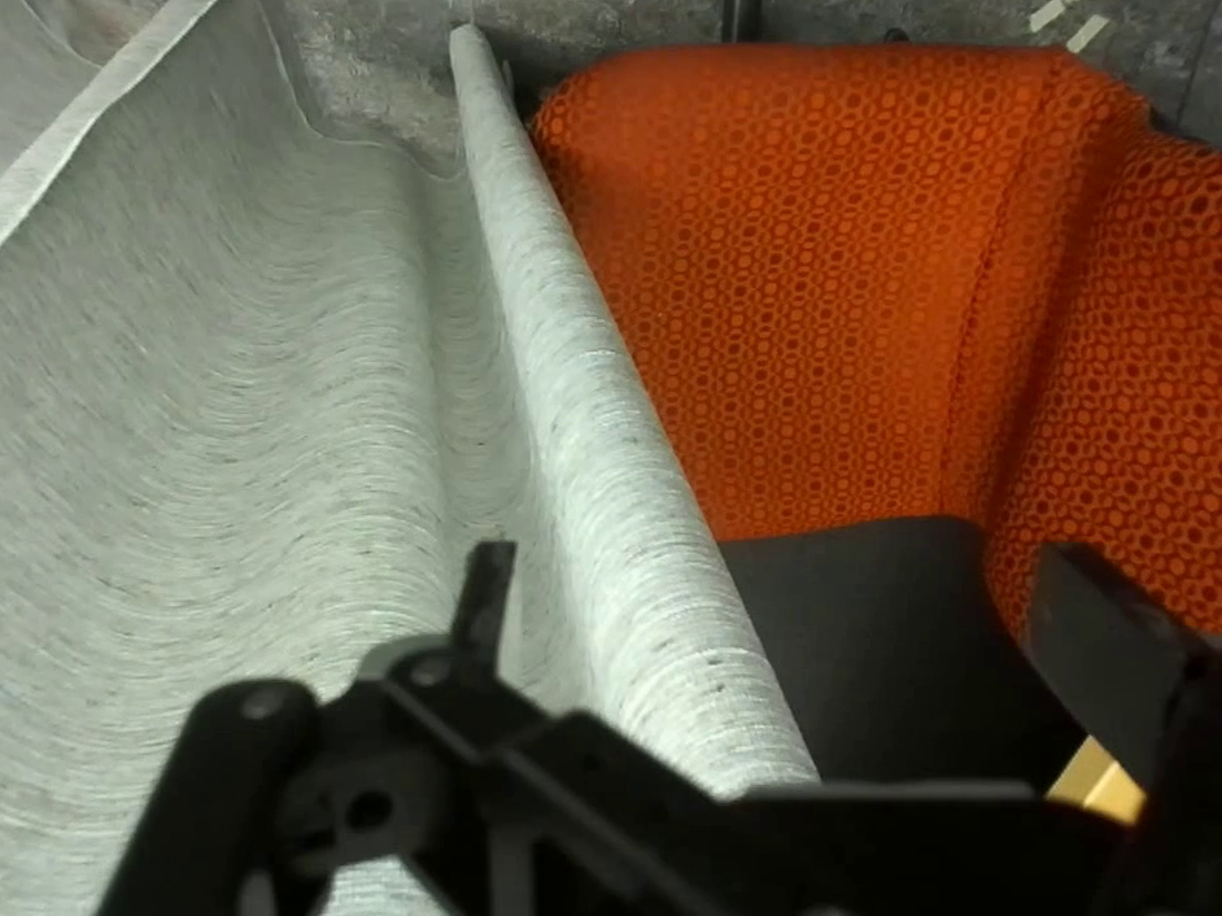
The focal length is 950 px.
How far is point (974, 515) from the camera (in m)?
0.901
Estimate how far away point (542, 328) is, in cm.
48.1
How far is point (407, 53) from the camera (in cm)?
104.0
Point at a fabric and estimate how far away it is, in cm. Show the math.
Position in the image: (1031, 321)
Endpoints: (952, 514), (1045, 51)
Size in pixels = sqrt((1045 - 952)^2 + (514 - 51)^2) = 472 px
Actual size: about 40.7 cm
Depth = focal length * actual size / size in pixels = 950 * 40.7 / 472 = 81.9 cm
